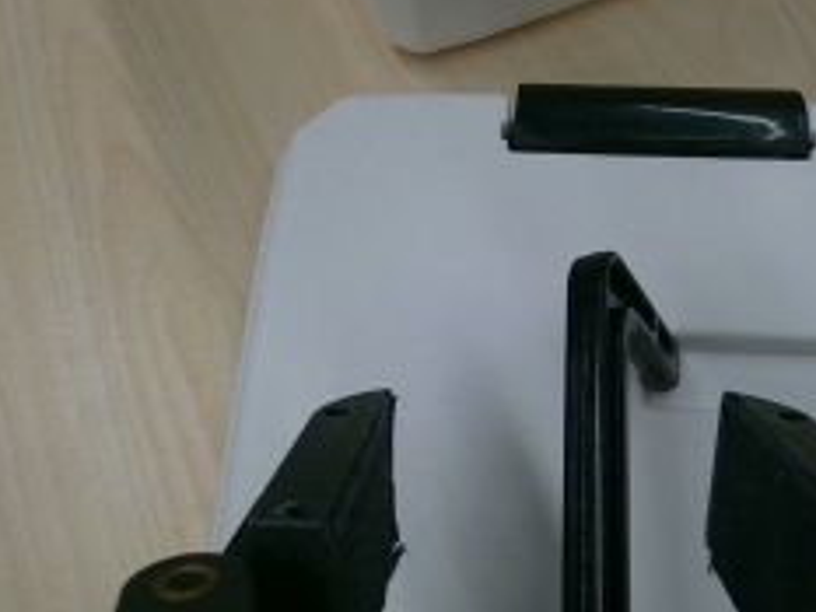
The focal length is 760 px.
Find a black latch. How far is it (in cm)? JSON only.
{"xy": [660, 120], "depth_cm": 18.2}
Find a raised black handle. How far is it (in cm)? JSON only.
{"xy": [597, 550], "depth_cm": 9.2}
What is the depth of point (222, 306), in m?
0.20
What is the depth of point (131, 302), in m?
0.20
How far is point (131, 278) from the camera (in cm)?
20.1
